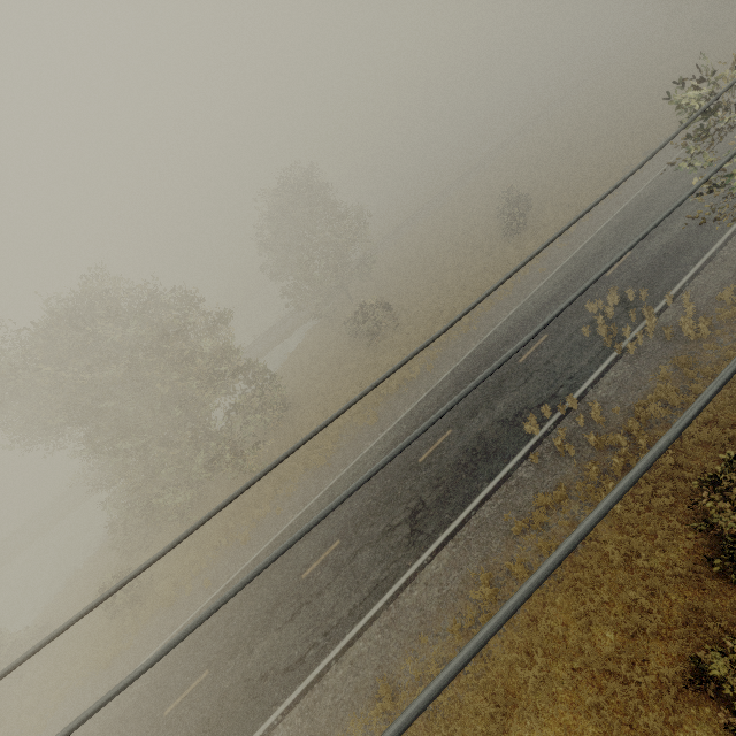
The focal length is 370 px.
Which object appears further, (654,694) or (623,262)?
(623,262)

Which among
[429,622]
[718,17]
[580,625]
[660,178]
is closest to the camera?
[580,625]

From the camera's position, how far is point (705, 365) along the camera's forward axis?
14.1 meters

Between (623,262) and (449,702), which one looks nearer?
(449,702)

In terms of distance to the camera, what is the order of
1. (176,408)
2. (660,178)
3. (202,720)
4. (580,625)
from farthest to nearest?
(660,178) → (176,408) → (202,720) → (580,625)

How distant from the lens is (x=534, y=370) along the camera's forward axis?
18.2 meters

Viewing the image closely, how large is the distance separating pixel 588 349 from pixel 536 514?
8867 mm

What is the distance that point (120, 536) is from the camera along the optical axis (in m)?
24.9

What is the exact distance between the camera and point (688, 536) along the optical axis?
1079 centimetres

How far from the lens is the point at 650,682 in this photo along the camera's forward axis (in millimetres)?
8945

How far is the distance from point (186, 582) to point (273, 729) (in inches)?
411

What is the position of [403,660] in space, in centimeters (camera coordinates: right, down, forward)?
(116, 970, 1220)

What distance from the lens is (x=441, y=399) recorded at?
2041 cm

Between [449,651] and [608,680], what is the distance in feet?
14.3

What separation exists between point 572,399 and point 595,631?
8.10 metres

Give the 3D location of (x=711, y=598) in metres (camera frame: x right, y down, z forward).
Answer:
(8.97, 6.03, 9.62)

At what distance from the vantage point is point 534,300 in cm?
2258

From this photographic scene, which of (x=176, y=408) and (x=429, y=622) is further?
(x=176, y=408)

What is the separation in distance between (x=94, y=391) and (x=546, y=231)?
104ft

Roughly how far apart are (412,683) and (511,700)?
3.09 meters

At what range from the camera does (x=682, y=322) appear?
51.1 ft
